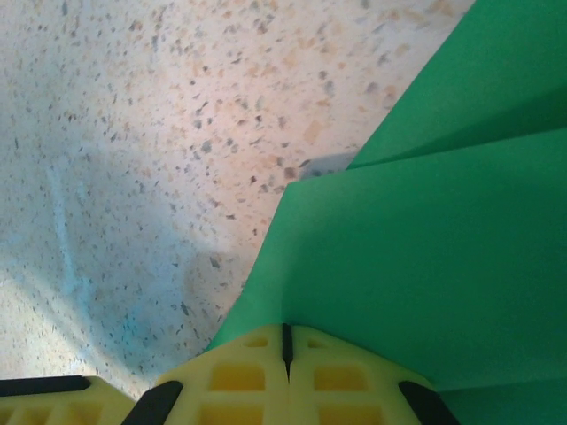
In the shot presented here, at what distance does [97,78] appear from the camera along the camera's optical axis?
0.12 m

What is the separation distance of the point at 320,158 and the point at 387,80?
22 millimetres

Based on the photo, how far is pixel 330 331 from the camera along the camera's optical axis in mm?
83

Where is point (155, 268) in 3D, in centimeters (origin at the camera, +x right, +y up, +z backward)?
(-4.7, -1.9, -12.7)

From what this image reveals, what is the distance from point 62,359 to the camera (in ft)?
0.67

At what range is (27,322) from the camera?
0.23 metres

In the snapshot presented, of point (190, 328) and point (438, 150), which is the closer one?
point (438, 150)

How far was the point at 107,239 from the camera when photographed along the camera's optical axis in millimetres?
143

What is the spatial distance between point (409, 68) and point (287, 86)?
2.8 centimetres

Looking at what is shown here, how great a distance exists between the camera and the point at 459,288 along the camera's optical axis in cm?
6.3

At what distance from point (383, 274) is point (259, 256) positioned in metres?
0.03

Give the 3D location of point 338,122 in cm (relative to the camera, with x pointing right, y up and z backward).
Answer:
(1.2, 2.0, -7.5)

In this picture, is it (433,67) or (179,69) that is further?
(179,69)

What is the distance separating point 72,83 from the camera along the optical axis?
134 millimetres

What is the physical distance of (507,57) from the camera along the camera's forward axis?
0.05 meters

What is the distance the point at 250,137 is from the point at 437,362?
0.217ft

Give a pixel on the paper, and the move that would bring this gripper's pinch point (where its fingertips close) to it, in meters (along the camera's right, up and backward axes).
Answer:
(425, 257), offset (0.025, 0.027, 0.027)

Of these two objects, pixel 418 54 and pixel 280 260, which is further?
pixel 280 260
